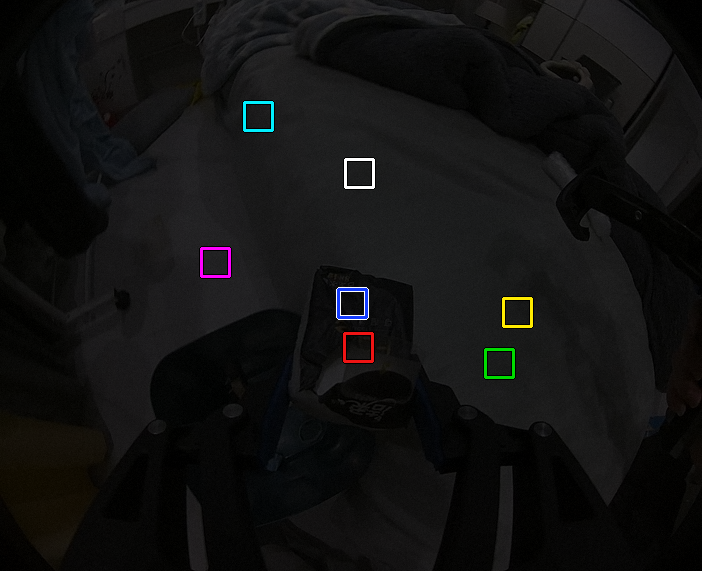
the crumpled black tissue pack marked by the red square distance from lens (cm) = 10.4
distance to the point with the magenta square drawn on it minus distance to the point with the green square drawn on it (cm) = 46.1
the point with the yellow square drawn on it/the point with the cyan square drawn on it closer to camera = point with the yellow square drawn on it
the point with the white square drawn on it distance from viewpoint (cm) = 21.9
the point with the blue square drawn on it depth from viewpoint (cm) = 12.3
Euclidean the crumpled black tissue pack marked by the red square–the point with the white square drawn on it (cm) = 16.9
